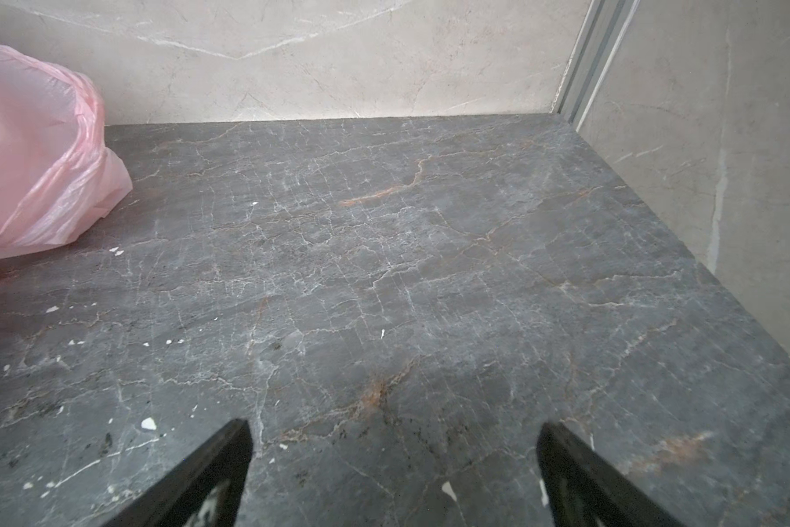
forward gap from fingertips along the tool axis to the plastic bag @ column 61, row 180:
160 mm
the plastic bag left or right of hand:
left
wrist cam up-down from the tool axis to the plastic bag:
42 mm up
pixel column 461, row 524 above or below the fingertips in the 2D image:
below
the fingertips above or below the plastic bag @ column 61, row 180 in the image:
below
